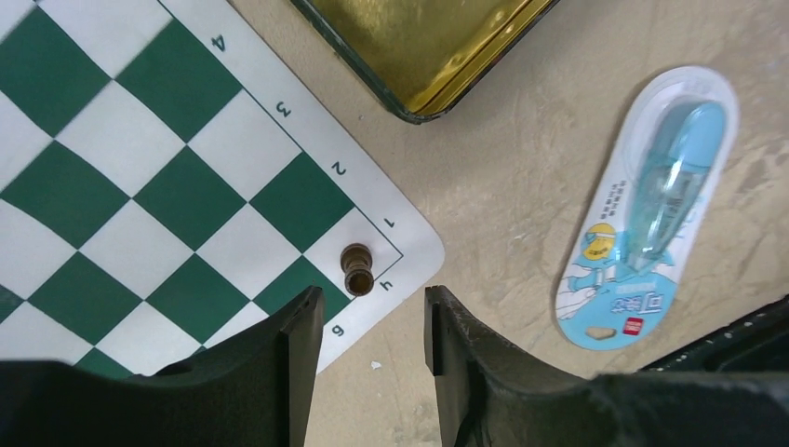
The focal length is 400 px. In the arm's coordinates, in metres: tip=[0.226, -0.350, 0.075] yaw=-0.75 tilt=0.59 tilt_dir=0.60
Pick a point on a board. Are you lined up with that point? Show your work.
Board: pixel (193, 190)
Going straight down, the gripper lands at: (367, 244)
Gap right in the picture ≈ -0.082 m
Gap up in the picture ≈ 0.030 m
Picture right, in the arm's axes = (cos(yaw), sin(yaw)) = (cos(-0.75), sin(-0.75)) = (0.732, -0.682)
Picture up, in the arm's axes = (-sin(yaw), cos(yaw)) = (0.682, 0.732)
Move = gap right · picture right + gap up · picture up = -0.082 · (0.732, -0.682) + 0.030 · (0.682, 0.732) = (-0.040, 0.078) m
New position = tip + move = (0.226, -0.350) + (-0.040, 0.078) = (0.186, -0.272) m
Distance to move = √((-0.040)² + 0.078²) = 0.088 m
Lined up (within 0.02 m)? 0.088 ≥ 0.02, so no
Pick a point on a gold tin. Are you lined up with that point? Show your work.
Gold tin: pixel (420, 47)
Going straight down, the gripper lands at: (367, 244)
Gap right in the picture ≈ 0.025 m
Gap up in the picture ≈ 0.095 m
Picture right, in the arm's axes = (cos(yaw), sin(yaw)) = (cos(-0.75), sin(-0.75)) = (0.732, -0.682)
Picture up, in the arm's axes = (-sin(yaw), cos(yaw)) = (0.682, 0.732)
Move = gap right · picture right + gap up · picture up = 0.025 · (0.732, -0.682) + 0.095 · (0.682, 0.732) = (0.083, 0.052) m
New position = tip + move = (0.226, -0.350) + (0.083, 0.052) = (0.309, -0.298) m
Distance to move = √(0.083² + 0.052²) = 0.098 m
Lined up (within 0.02 m)? 0.098 ≥ 0.02, so no
